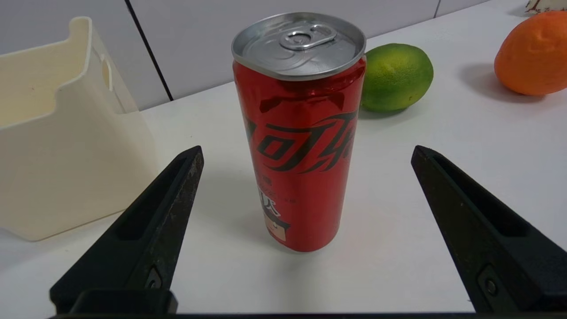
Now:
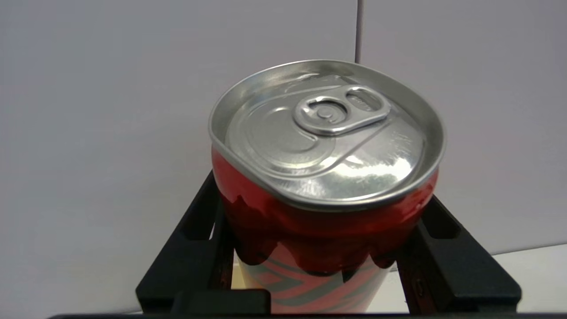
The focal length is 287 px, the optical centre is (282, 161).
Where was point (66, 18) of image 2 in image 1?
out of view
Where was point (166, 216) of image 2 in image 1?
out of view
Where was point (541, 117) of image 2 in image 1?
out of view
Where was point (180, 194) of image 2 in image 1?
out of view
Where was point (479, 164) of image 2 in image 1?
out of view
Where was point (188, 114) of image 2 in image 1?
out of view
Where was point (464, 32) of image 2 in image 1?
out of view
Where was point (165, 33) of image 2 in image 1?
out of view
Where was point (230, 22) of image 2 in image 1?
out of view
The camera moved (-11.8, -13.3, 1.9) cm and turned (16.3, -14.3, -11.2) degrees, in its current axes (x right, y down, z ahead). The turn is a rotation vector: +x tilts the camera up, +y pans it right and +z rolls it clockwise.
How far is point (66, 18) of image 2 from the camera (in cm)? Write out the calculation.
Same point in image 1: out of view, so can't triangulate
Depth ≈ 17.9 cm
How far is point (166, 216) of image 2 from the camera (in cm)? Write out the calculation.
Same point in image 1: out of view, so can't triangulate
Depth ≈ 27.8 cm
